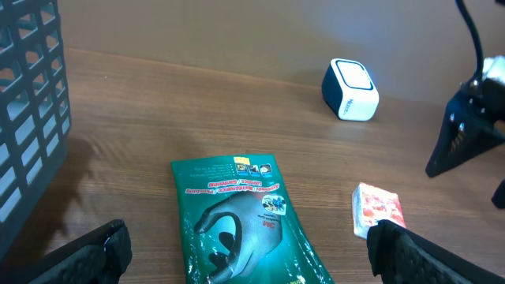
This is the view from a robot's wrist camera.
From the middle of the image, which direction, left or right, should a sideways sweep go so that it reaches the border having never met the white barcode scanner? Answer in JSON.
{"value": "left"}
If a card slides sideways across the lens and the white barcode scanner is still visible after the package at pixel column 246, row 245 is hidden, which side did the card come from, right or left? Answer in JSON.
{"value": "left"}
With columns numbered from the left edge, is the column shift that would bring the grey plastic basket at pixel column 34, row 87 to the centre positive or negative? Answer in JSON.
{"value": "positive"}
